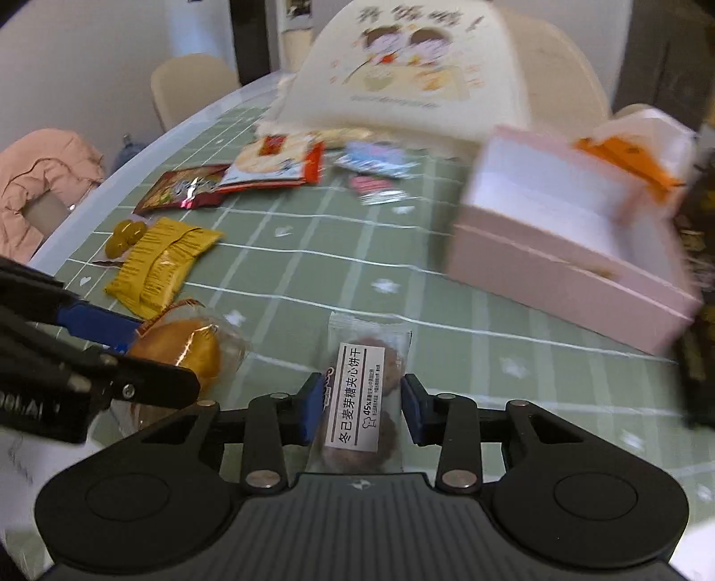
Determine whether the spot at (418,199) is positioned farther from the camera than the spot at (102,365).
Yes.

what is distance of the spot at (427,126) to the camera
[cm] Roughly is fine.
Around 37 centimetres.

What is the depth value of the spot at (486,570) in cm? Roughly is fine.
Around 3 centimetres.

